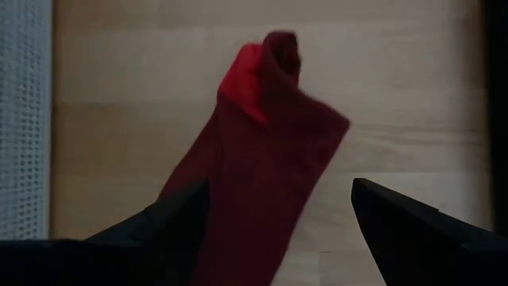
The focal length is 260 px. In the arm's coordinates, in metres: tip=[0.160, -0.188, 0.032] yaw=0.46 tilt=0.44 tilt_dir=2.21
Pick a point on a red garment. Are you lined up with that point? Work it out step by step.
Red garment: at (266, 171)
Going straight down, the gripper lands at: (281, 182)
Offset right in the picture ≈ -0.009 m
Offset up in the picture ≈ 0.005 m
Picture right, in the arm's axes = (cos(yaw), sin(yaw)) = (cos(0.46), sin(0.46)) = (0.896, 0.444)
Picture up, in the arm's axes = (-sin(yaw), cos(yaw)) = (-0.444, 0.896)
Move = offset right · picture right + offset up · picture up = -0.009 · (0.896, 0.444) + 0.005 · (-0.444, 0.896) = (-0.010, 0.000) m
Goal = tip + move = (0.160, -0.188) + (-0.010, 0.000) = (0.150, -0.188) m
Distance to move = √((-0.010)² + 0.000²) = 0.010 m
Lined up (within 0.02 m)? 0.010 < 0.02, so yes
